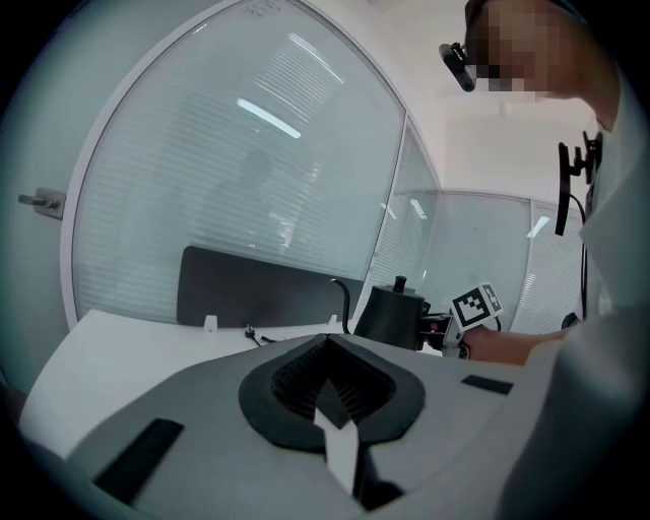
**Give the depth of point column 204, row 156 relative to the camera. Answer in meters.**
around 0.313 meters

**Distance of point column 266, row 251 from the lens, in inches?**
around 19.9 inches

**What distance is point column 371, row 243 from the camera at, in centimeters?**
around 87.1 centimeters

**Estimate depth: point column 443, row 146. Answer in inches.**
around 62.2 inches

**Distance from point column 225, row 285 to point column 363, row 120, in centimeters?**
around 96.9 centimeters

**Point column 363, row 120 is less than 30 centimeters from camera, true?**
no

